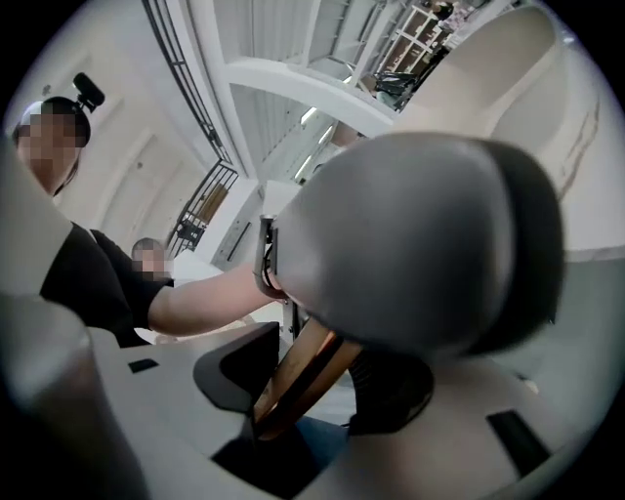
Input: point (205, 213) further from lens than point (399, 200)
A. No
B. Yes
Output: B
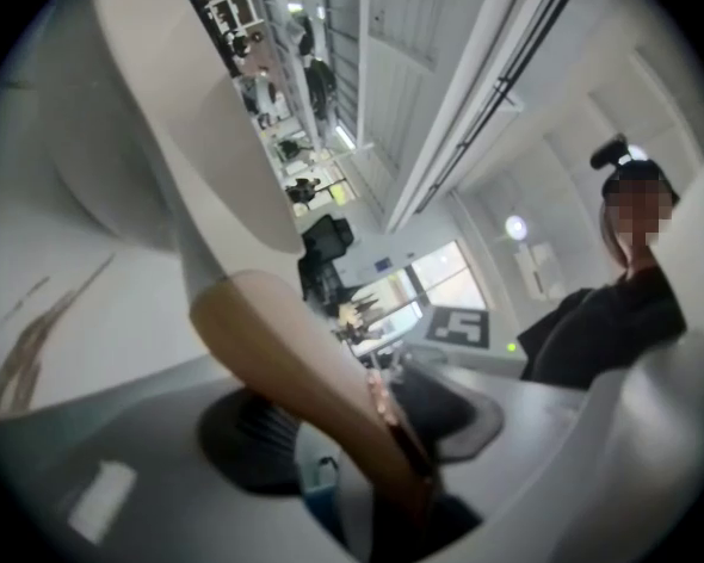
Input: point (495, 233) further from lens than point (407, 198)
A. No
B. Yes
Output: B
